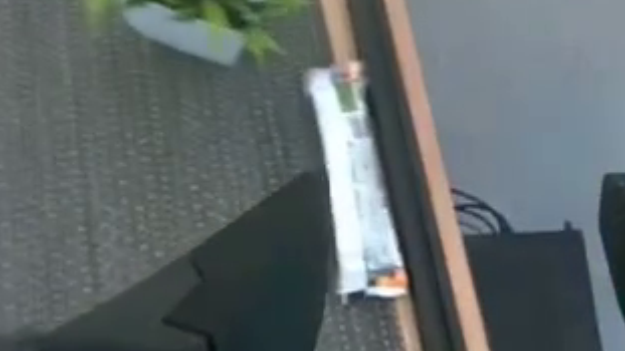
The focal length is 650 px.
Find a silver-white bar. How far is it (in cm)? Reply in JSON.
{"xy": [356, 189], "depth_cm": 36.7}
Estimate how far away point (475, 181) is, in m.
1.266
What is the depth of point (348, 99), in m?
0.383
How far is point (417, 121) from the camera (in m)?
0.392
